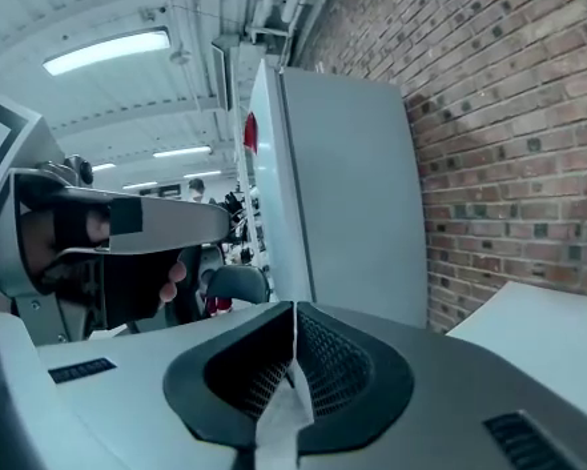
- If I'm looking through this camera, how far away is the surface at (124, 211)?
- 3.3 in
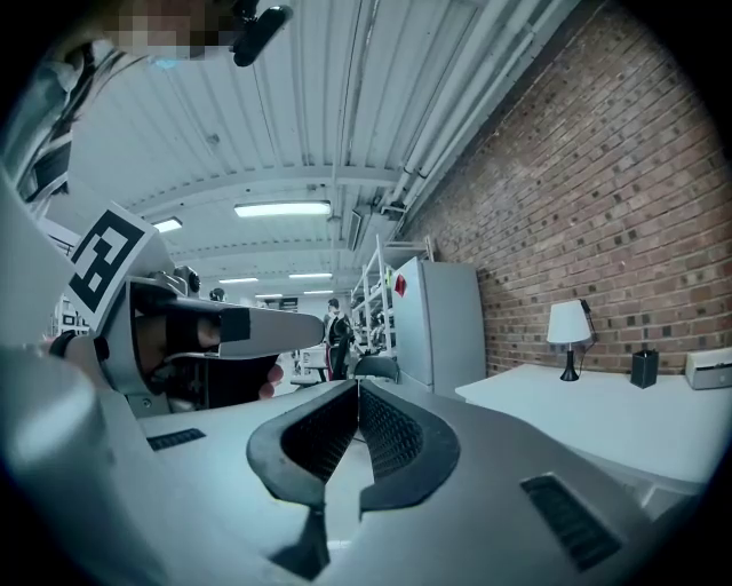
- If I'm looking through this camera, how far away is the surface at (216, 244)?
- 110.4 in
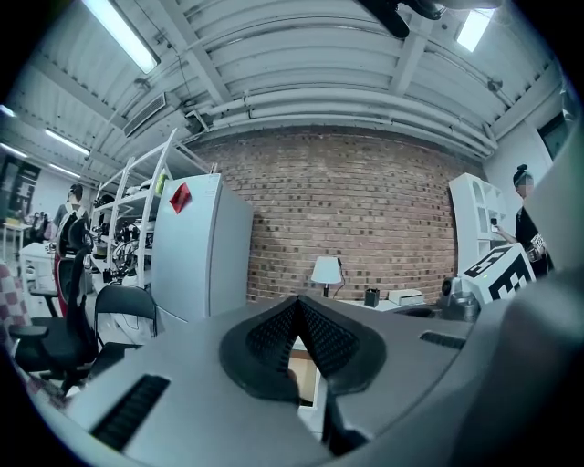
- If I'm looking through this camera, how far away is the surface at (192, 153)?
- 39.9 in
